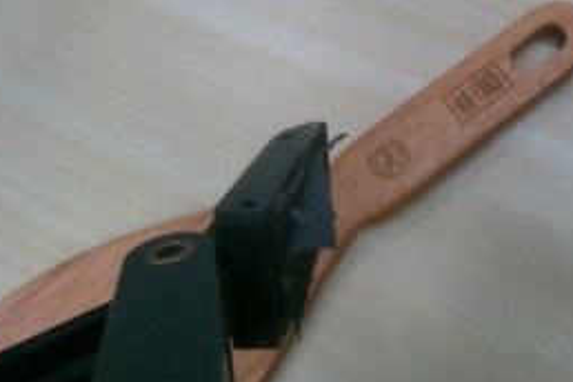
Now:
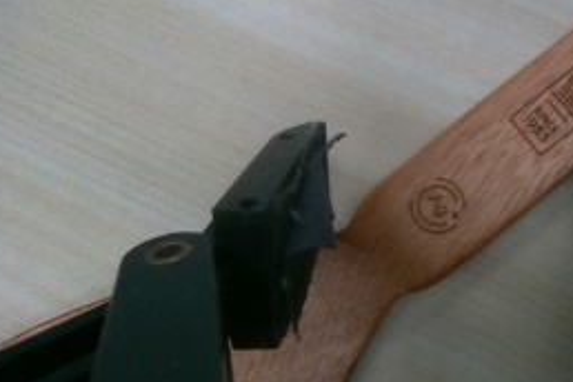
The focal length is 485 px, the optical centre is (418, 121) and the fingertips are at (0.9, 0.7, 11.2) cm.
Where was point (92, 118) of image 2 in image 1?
[145, 107]
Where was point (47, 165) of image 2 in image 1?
[110, 140]
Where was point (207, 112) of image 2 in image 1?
[229, 102]
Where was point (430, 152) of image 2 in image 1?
[385, 123]
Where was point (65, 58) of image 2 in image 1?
[130, 66]
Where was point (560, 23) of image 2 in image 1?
[481, 37]
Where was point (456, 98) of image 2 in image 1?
[405, 88]
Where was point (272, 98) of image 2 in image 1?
[277, 93]
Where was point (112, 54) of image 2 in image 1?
[163, 63]
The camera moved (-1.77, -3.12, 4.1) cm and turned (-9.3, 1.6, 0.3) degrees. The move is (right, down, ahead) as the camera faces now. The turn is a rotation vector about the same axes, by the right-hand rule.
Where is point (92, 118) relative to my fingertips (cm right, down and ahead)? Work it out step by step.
Match in image 1: (145, 107)
Lens distortion: small
Corrected for the turn = (145, 107) rotated by (9.3, -1.6, -0.3) degrees = (121, 28)
Disparity in y = 28 − 118 = -90 px
Pixels from centre = 28 − 121 = -93 px
Depth = (focal length × move down − pixels from centre × move ahead) ÷ disparity = (485 × (-3.12) − (-93) × 4.1) ÷ (-90) = (-1513.2 − (-381.3)) ÷ (-90) = -1131.9 ÷ (-90) = 12.6 cm
Right of the camera = (x − centre x) × depth ÷ focal length = (92 − 418) × 12.6 ÷ 485 = -8.5 cm
Down from the camera = (y − centre y) × depth ÷ focal length = (118 − 121) × 12.6 ÷ 485 = -0.1 cm
Offset = (right, down, depth) − fingertips = (-8.5, -0.1, 12.6) − (0.9, 0.7, 11.2) = (-9.4, -0.8, 1.4) cm
If I closed now, would that point be between the fingertips? no
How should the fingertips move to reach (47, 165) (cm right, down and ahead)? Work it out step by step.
Match in image 1: (110, 140)
Lens distortion: small
Corrected for the turn = (110, 140) rotated by (9.3, -1.6, -0.3) degrees = (88, 62)
Disparity in y = 62 − 165 = -103 px
Pixels from centre = 62 − 121 = -59 px
Depth = (focal length × move down − pixels from centre × move ahead) ÷ disparity = (485 × (-3.12) − (-59) × 4.1) ÷ (-103) = (-1513.2 − (-241.9)) ÷ (-103) = -1271.3 ÷ (-103) = 12.3 cm
Right of the camera = (x − centre x) × depth ÷ focal length = (47 − 418) × 12.3 ÷ 485 = -9.4 cm
Down from the camera = (y − centre y) × depth ÷ focal length = (165 − 121) × 12.3 ÷ 485 = 1.1 cm
Offset = (right, down, depth) − fingertips = (-9.4, 1.1, 12.3) − (0.9, 0.7, 11.2) = (-10.3, 0.4, 1.1) cm
If I closed now, would that point be between the fingertips? no
